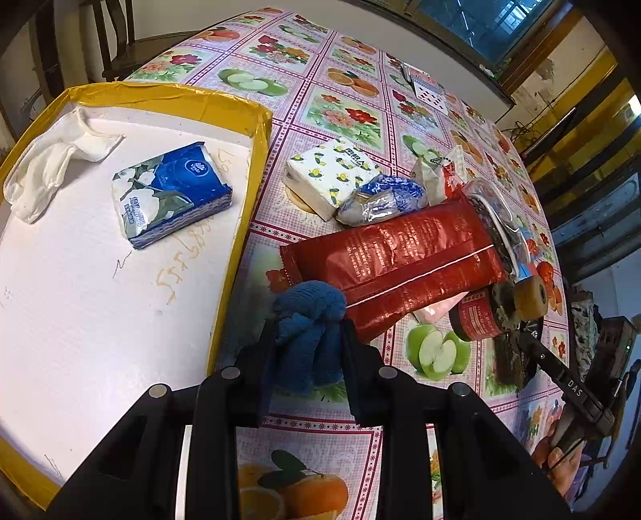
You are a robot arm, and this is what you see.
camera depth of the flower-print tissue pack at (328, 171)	17.9 cm
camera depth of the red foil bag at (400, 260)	15.3 cm
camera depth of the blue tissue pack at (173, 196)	12.8 cm
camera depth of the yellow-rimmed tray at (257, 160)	14.5 cm
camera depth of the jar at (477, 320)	17.0 cm
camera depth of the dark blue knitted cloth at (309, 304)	11.1 cm
